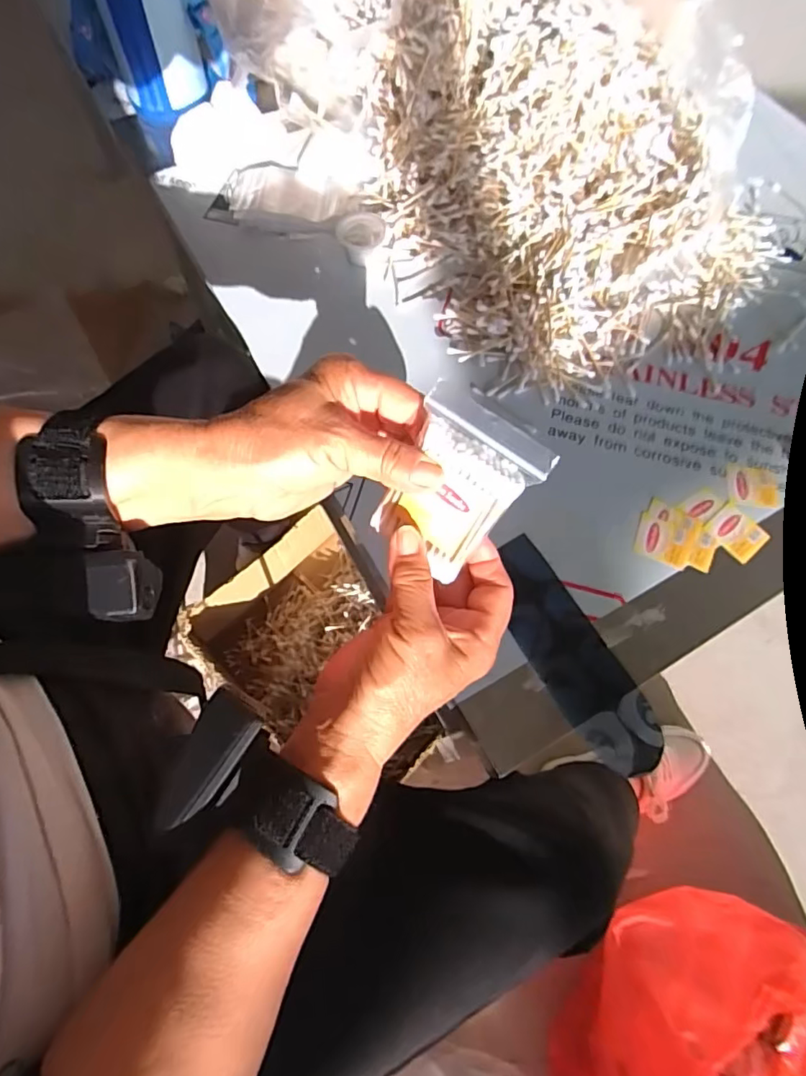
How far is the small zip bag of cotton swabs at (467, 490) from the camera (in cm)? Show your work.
Endpoints: (478, 395), (371, 524)
Actual size ≈ 8.5 cm
Size in the image = √((478 − 371)² + (524 − 395)²) = 168 px
Focal length ≈ 540 px
Distance from the camera = focal length × actual size / size in the image = 540 × 8.5 / 168 = 27.3 cm
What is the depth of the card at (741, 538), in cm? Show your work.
Endpoints: (715, 514), (757, 553)
Actual size ≈ 4.9 cm
Size in the image = √((757 − 715)² + (553 − 514)²) = 57 px
Distance from the camera = focal length × actual size / size in the image = 540 × 4.9 / 57 = 46.4 cm
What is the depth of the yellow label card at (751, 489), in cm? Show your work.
Endpoints: (727, 485), (782, 485)
Actual size ≈ 4.9 cm
Size in the image = 782 − 727 = 55 px
Distance from the camera = focal length × actual size / size in the image = 540 × 4.9 / 55 = 48.1 cm
